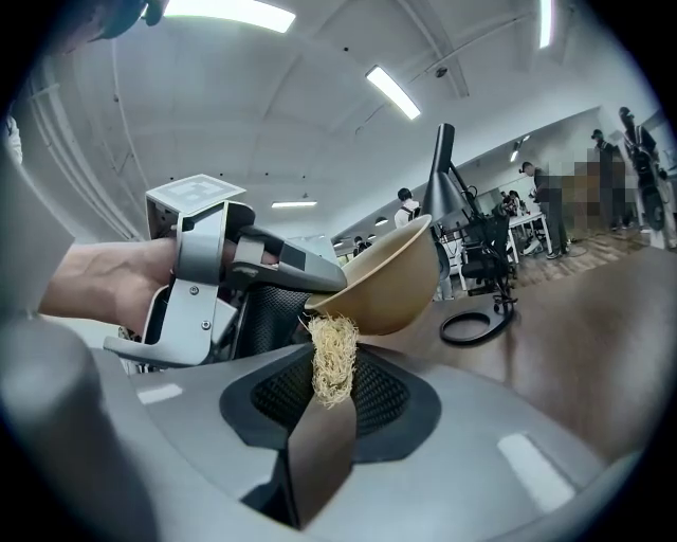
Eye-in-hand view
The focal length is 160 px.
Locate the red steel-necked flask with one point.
not found

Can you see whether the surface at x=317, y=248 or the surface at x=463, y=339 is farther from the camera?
the surface at x=317, y=248

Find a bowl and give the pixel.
x=388, y=284

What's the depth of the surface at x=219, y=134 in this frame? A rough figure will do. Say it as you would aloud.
one hundred ninety-one centimetres

